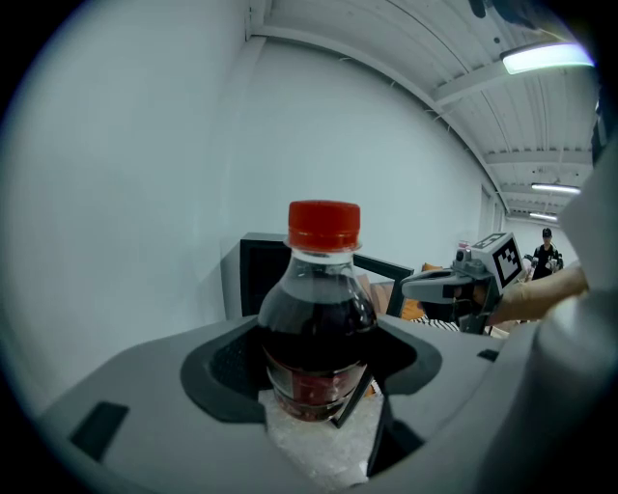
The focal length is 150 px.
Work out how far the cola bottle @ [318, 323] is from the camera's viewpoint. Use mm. 79 millimeters
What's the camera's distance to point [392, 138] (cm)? 106.2 centimeters
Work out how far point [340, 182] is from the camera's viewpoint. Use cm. 101.6 centimeters
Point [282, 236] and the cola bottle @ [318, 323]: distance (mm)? 754 millimeters
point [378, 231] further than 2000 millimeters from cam nope
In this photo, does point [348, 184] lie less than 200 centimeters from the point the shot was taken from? yep
